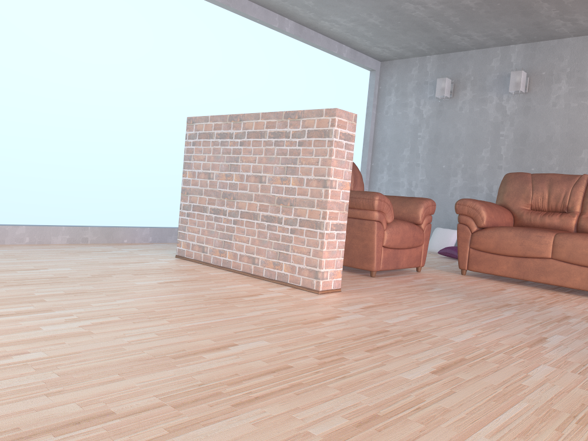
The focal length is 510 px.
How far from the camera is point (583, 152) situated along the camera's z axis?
5284 mm

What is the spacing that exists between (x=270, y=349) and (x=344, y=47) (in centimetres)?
531

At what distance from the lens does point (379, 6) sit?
501cm

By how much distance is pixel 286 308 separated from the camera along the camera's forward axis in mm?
2479

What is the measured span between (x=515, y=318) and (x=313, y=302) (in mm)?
1085

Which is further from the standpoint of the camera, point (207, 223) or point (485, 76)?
point (485, 76)

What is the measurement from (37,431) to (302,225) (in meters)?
2.05

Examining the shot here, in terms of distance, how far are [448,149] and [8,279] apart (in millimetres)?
5140

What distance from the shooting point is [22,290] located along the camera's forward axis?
2.34m

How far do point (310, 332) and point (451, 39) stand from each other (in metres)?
4.80

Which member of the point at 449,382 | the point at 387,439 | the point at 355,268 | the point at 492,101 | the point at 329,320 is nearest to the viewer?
the point at 387,439

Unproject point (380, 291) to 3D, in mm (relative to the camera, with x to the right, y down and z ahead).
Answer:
(544, 443, 3184)

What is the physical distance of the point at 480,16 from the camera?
16.5ft

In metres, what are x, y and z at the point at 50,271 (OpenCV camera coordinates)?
(-1.37, 0.29, 2.86)

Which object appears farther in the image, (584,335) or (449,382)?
(584,335)

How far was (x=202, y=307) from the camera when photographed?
233 cm

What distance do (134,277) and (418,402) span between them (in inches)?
76.6

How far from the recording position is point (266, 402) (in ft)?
4.40

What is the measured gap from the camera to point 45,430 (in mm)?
1093

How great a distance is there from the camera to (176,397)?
1326 mm

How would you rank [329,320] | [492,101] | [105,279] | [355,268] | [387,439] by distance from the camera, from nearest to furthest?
[387,439], [329,320], [105,279], [355,268], [492,101]

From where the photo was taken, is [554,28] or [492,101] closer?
[554,28]

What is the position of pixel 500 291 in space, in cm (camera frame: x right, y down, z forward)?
(146, 51, 360)
